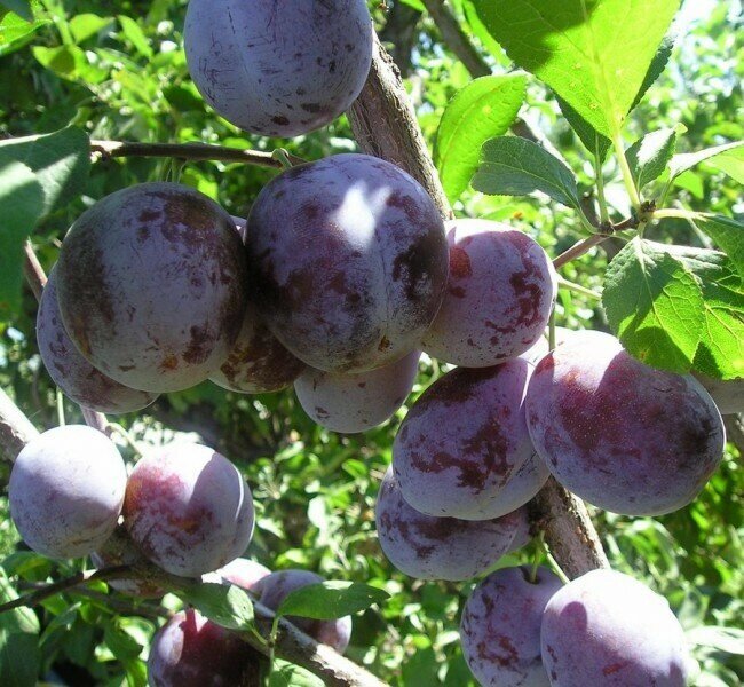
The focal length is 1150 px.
For this photo, is the fruit tree branch at (413,157) or the plum at (347,261) closer to the camera?
A: the plum
B: the fruit tree branch
Answer: A: the plum
What's the 3D distance the fruit tree branch at (413,157) to the plum at (347,261)?
A: 5.1 inches
B: 2.8 inches
C: 1.6 inches
Answer: B: 2.8 inches
Estimate the distance between the camera and the green leaf at (654,305).
A: 22.7 inches
B: 7.1 inches
C: 15.4 inches
D: 10.5 inches
Answer: D: 10.5 inches
